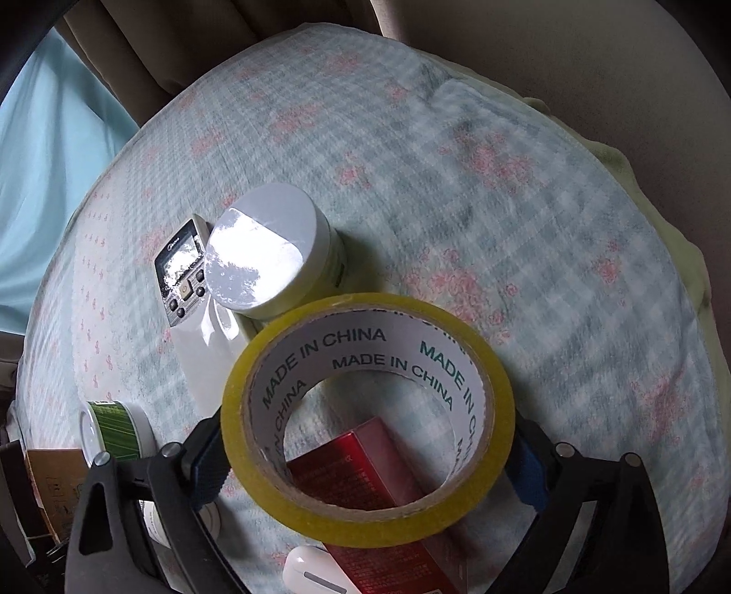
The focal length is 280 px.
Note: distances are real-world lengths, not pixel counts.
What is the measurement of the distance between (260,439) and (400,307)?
0.071m

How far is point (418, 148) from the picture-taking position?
0.160 metres

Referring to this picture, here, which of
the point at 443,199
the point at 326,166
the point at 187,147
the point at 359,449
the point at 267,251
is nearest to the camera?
the point at 359,449

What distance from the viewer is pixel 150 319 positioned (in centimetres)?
19.0

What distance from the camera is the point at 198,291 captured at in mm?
161

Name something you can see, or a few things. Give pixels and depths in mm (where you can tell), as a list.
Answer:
- small white-lidded jar (274,256): 124 mm
- white earbud case (311,571)
- red box (352,474): 98 mm
- yellow tape roll (366,421)

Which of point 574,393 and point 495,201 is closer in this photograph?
point 574,393

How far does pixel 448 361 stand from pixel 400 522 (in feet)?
0.212

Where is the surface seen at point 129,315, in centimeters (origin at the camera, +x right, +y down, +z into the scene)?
(-22.8, 0.4, 20.0)

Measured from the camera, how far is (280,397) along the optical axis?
0.108m

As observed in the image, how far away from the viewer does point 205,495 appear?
6.4 centimetres

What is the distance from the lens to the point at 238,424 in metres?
0.078

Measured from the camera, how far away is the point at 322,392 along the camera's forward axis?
14.5cm

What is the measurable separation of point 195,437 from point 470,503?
8.9 cm

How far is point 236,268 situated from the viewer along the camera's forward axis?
129mm

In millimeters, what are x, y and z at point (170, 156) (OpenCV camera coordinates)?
(-245, -195, 248)

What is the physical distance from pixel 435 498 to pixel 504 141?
19.9 cm

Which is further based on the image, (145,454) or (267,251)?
(145,454)
